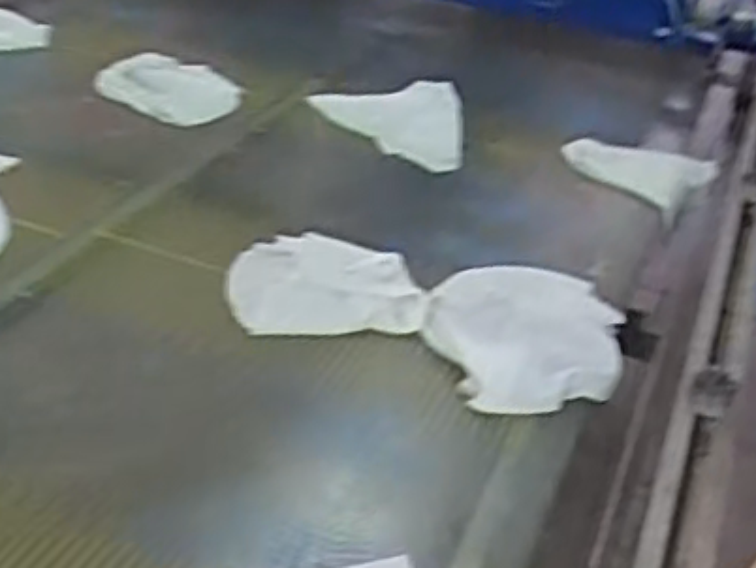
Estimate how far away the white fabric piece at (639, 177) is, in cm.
148.8
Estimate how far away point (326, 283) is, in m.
1.046
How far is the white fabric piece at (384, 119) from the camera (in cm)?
152.1
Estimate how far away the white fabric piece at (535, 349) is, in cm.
103.4
